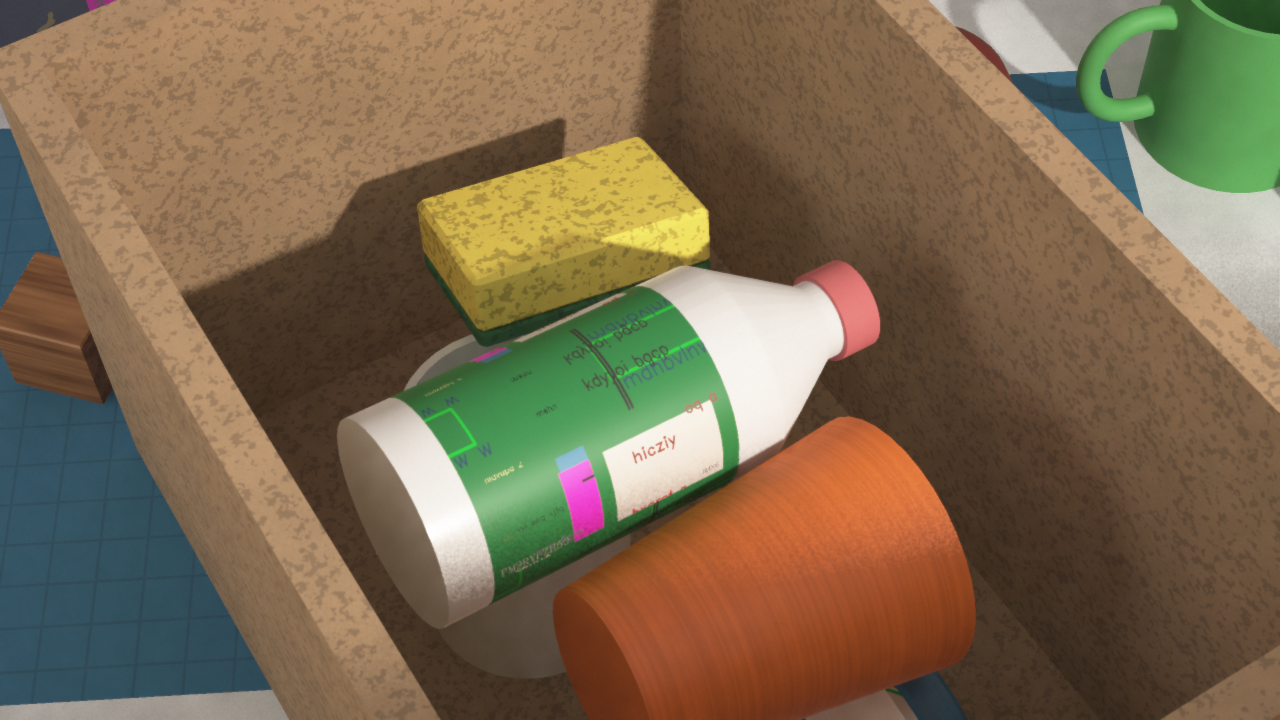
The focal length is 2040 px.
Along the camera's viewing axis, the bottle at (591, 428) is 58.8 cm out.
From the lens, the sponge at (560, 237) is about 68.8 cm away.
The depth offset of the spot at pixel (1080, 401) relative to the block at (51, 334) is -15.7 cm.
